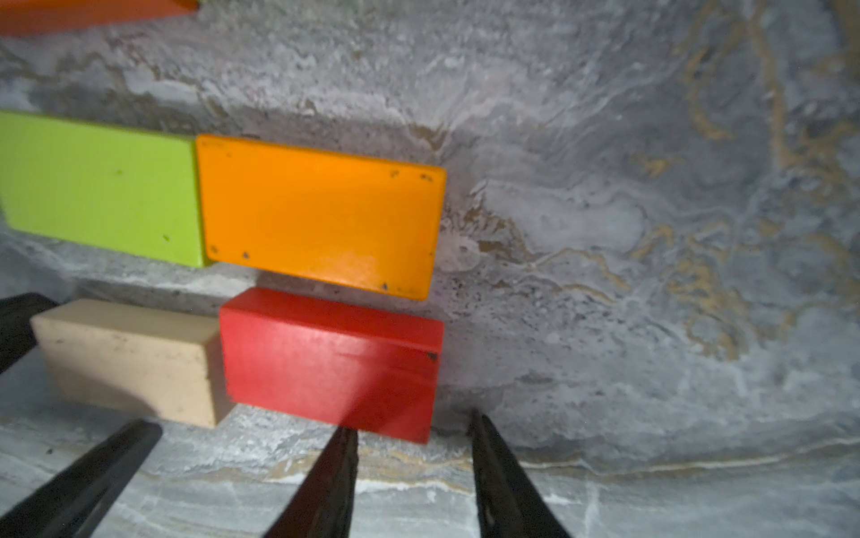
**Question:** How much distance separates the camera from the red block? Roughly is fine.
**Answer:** 81 millimetres

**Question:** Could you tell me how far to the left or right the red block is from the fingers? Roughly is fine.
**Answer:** 24 millimetres left

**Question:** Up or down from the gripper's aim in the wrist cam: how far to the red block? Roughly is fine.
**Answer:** 29 millimetres up

